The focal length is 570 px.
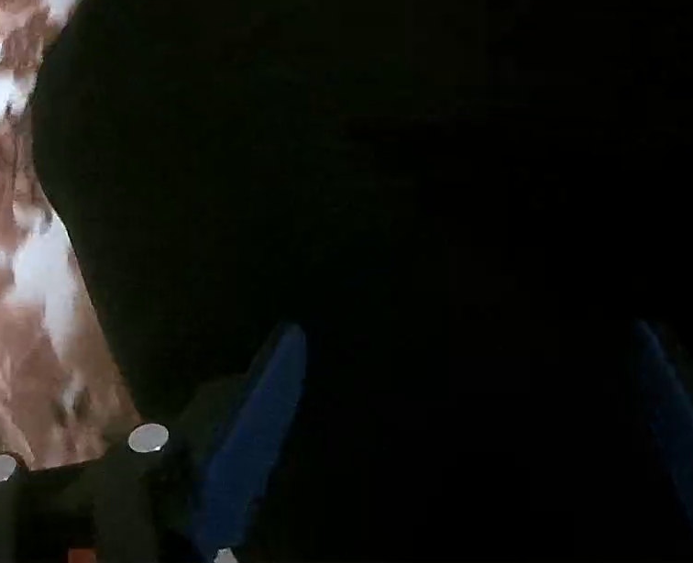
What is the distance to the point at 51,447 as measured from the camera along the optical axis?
277 mm

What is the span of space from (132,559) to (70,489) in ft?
0.081

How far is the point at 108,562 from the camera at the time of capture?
0.058m

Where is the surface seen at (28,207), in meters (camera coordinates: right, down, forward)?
(-0.241, -0.044, 0.373)

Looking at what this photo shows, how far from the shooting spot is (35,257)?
344 mm

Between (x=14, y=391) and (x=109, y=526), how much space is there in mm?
302

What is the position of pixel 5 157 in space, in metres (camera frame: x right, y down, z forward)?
(-0.309, -0.092, 0.427)

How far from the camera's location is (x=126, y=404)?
265mm

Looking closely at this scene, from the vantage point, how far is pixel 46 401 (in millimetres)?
291

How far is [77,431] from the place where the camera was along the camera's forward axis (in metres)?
0.273

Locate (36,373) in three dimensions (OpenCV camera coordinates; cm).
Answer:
(-19.0, 6.1, 30.3)

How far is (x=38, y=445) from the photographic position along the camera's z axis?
0.282 metres

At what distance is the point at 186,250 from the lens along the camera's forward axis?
7.12 inches

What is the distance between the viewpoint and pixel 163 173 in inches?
7.50
